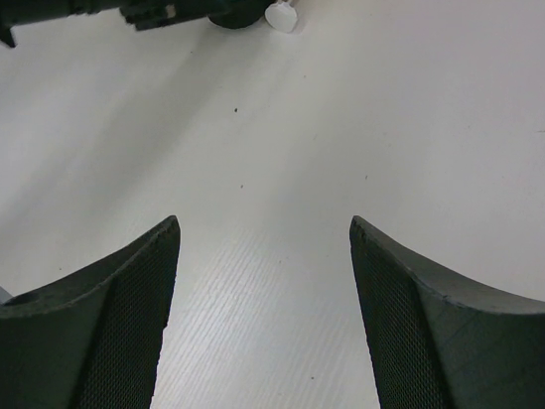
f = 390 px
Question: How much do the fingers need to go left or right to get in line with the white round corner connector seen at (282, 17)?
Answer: 0.8in to the right

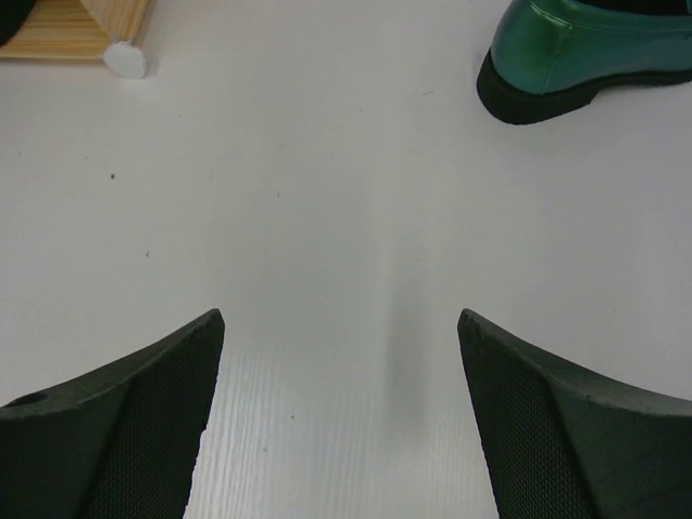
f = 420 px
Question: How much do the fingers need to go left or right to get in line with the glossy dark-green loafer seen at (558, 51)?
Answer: 6.1in to the right

